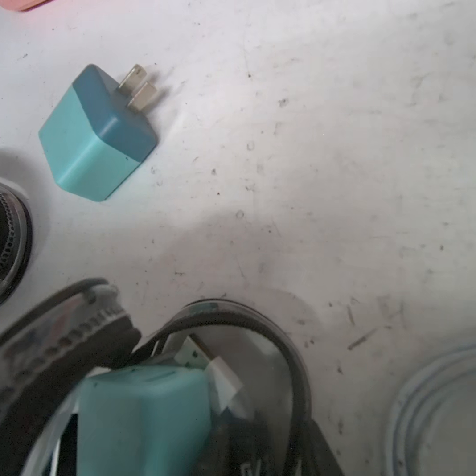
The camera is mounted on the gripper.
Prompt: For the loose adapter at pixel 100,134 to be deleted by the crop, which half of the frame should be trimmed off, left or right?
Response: left

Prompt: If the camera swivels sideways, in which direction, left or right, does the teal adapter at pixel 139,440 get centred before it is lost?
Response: left

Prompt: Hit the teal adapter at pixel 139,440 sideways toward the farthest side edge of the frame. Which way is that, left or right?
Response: right

